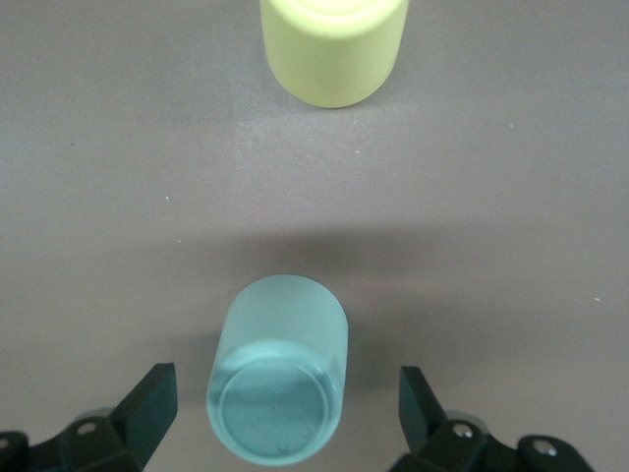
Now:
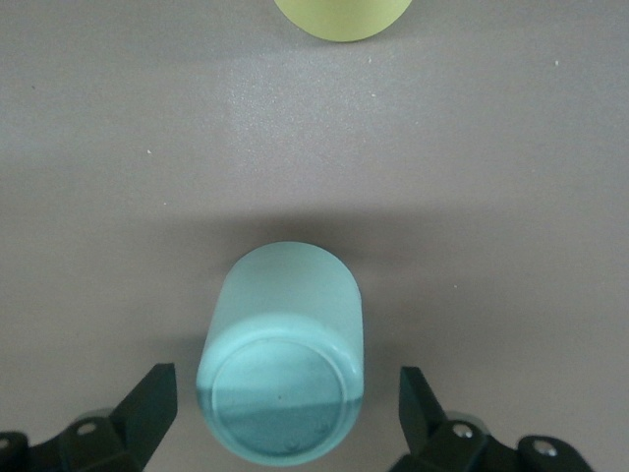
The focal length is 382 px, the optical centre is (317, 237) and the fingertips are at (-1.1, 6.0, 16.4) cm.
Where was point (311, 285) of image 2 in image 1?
[302, 315]
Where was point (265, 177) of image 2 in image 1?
[266, 219]
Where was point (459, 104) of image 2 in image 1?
[430, 159]
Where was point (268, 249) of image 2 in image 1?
[268, 279]
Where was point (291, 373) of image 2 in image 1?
[283, 389]
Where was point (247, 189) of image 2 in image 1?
[249, 227]
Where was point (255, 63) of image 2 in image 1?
[257, 125]
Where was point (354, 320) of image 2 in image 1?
[338, 344]
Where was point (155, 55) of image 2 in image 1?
[174, 118]
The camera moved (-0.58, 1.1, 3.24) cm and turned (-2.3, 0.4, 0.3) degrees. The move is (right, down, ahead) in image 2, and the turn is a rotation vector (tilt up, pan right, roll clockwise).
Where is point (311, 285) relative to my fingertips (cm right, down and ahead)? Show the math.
In image 1: (302, 315)
Lens distortion: small
Without the rotation = (302, 315) rotated by (2.3, -0.4, -0.3) degrees = (300, 299)
Disparity in y = 299 − 285 = 14 px
Pixels from centre = 299 − 237 = 62 px
Depth = (focal length × move down − pixels from centre × move ahead) / disparity = (382 × 1.1 − 62 × 3.24) / 14 = (420.2 − 200.88) / 14 = 219.32 / 14 = 15.7 cm
Right of the camera = (x − centre x) × depth / focal length = (311 − 317) × 15.7 / 382 = -0.2 cm
Down from the camera = (y − centre y) × depth / focal length = (285 − 237) × 15.7 / 382 = 2.0 cm
Offset = (right, down, depth) − fingertips = (-0.2, 2.0, 15.7) − (-1.1, 6.0, 16.4) = (0.9, -4.0, -0.7) cm
If I closed now, would that point be between the fingertips? no
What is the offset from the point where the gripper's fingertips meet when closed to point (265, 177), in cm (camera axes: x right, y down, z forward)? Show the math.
In image 1: (266, 219)
Lens distortion: small
Without the rotation = (266, 219) rotated by (2.3, -0.4, -0.3) degrees = (263, 204)
Disparity in y = 204 − 177 = 27 px
Pixels from centre = 204 − 237 = -33 px
Depth = (focal length × move down − pixels from centre × move ahead) / disparity = (382 × 1.1 − (-33) × 3.24) / 27 = (420.2 − (-106.92)) / 27 = 527.12 / 27 = 19.5 cm
Right of the camera = (x − centre x) × depth / focal length = (265 − 317) × 19.5 / 382 = -2.7 cm
Down from the camera = (y − centre y) × depth / focal length = (177 − 237) × 19.5 / 382 = -3.1 cm
Offset = (right, down, depth) − fingertips = (-2.7, -3.1, 19.5) − (-1.1, 6.0, 16.4) = (-1.6, -9.1, 3.1) cm
If I closed now, would that point be between the fingertips? no
